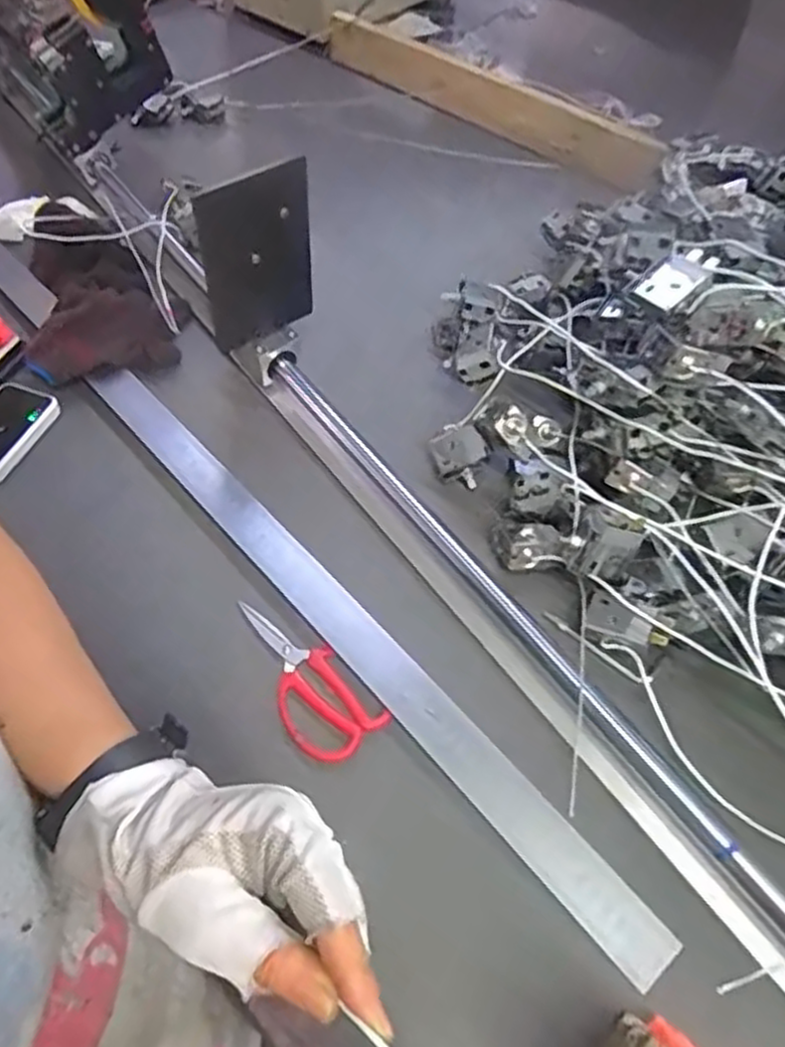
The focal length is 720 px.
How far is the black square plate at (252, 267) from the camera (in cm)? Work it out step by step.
Opposite edges: (246, 175), (273, 333)
True size across the line of sight ≈ 13.4 cm
Size in the image = √((273 − 246)² + (333 − 175)²) = 160 px
Distance = focal length × true size / size in the image = 720 × 13.4 / 160 = 60.3 cm
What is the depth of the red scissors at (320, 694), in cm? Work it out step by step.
Opposite edges: (238, 604), (362, 740)
True size across the line of sight ≈ 13.2 cm
Size in the image = √((362 − 238)² + (740 − 604)²) = 184 px
Distance = focal length × true size / size in the image = 720 × 13.2 / 184 = 51.7 cm
